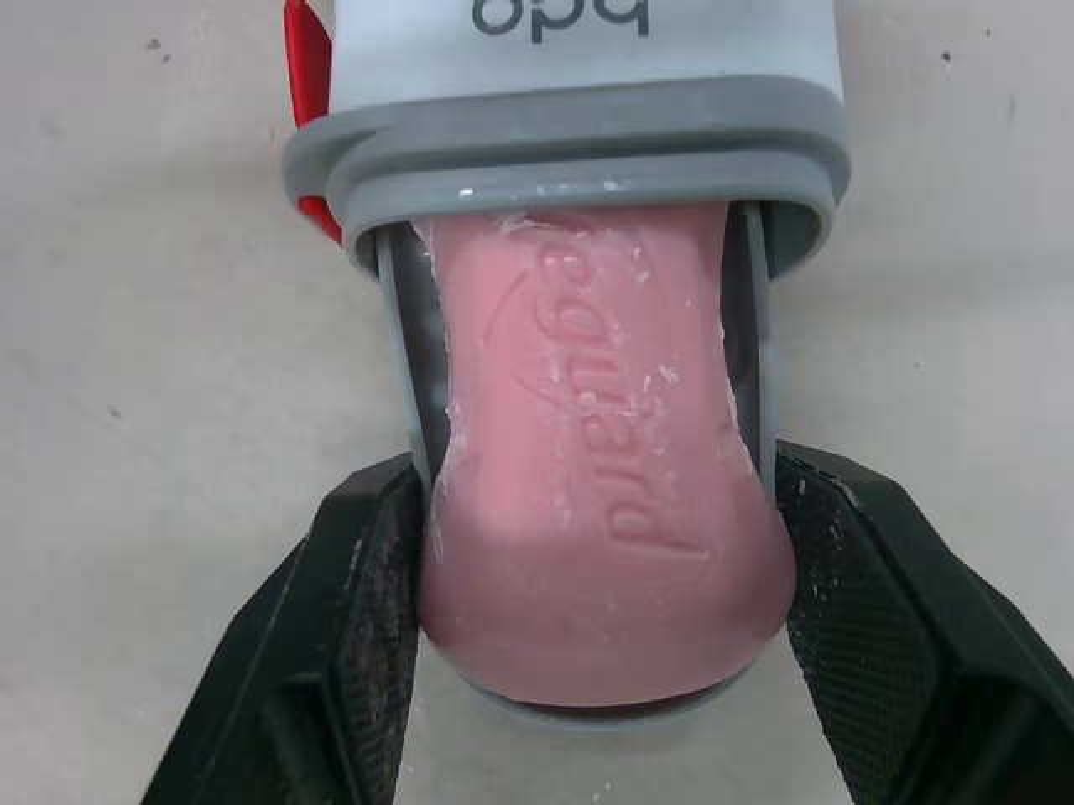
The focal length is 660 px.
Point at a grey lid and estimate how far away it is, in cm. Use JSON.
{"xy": [755, 138], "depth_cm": 7.0}
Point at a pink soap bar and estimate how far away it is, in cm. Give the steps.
Position in the image: (609, 562)
Edge pixels: (588, 212), (612, 704)
Apparent size = √((612 - 588)² + (704 - 212)²) = 493 px
Physical size ≈ 5.7 cm
Distance from the camera = focal length · physical size / apparent size = 660 · 5.7 / 493 = 7.6 cm
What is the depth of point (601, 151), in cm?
7.1
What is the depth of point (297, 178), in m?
0.081
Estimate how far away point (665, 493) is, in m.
0.074
